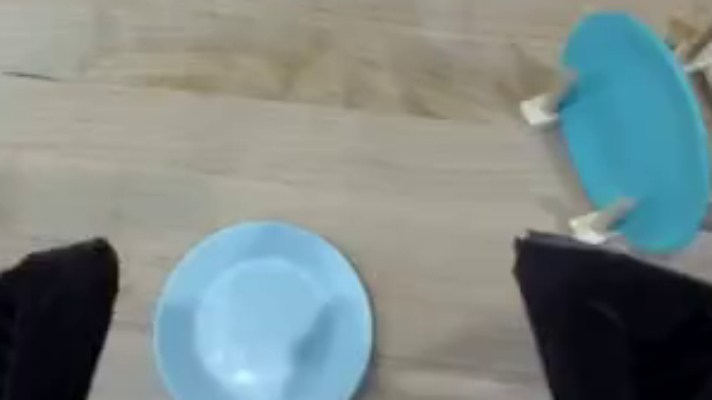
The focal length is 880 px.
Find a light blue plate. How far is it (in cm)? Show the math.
Pixel: (264, 317)
Endpoints: (154, 332), (372, 332)
Span in the image = 372 - 154 = 218 px
Physical span ≈ 11.5 cm
Depth = focal length × physical span / span in the image = 880 × 11.5 / 218 = 46.4 cm
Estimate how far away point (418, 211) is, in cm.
46.9
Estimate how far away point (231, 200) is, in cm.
47.9
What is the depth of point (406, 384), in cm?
45.2
